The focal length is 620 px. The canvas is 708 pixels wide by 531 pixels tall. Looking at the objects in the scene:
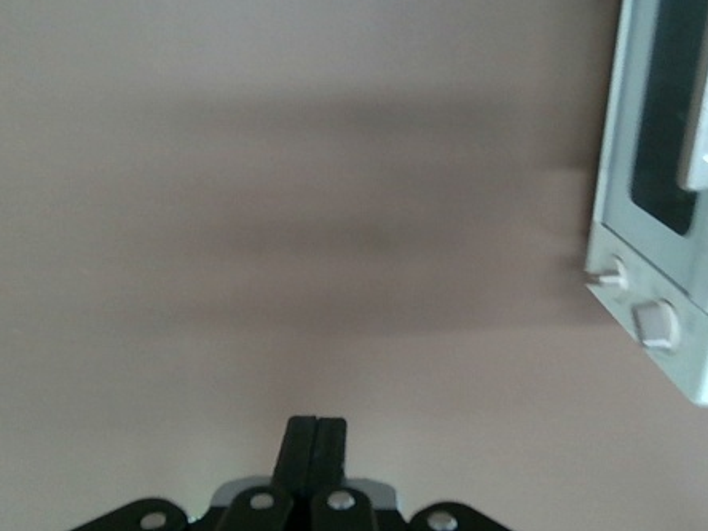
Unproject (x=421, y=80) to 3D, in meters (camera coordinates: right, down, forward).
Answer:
(0.055, -0.151, 0.491)

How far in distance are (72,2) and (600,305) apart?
0.529 metres

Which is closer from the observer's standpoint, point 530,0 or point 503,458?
point 530,0

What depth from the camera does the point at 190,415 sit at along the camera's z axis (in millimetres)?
610

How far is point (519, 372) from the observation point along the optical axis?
0.624 metres

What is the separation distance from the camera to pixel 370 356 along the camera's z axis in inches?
23.62

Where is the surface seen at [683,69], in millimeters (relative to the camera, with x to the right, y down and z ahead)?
(213, -127, 385)

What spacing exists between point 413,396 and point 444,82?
1.017 feet

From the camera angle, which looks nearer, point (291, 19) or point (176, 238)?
point (291, 19)

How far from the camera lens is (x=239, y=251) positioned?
541mm

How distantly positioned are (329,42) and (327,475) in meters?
0.411

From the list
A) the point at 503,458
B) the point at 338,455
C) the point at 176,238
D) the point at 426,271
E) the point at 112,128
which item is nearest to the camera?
the point at 338,455

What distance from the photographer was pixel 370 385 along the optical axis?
61.4 centimetres

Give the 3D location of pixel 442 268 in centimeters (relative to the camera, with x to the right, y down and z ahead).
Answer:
(8.1, 0.3, 56.6)

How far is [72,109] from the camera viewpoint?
18.84 inches

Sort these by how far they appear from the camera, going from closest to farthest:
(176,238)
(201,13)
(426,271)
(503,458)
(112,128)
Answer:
(201,13) → (112,128) → (176,238) → (426,271) → (503,458)

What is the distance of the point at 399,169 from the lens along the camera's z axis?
1.713ft

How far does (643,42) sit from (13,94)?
0.479m

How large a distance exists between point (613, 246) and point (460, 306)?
151 millimetres

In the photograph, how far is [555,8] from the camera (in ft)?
1.559

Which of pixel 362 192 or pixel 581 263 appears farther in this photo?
pixel 581 263

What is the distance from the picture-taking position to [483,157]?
0.523 meters

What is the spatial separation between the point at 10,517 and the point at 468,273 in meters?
0.526
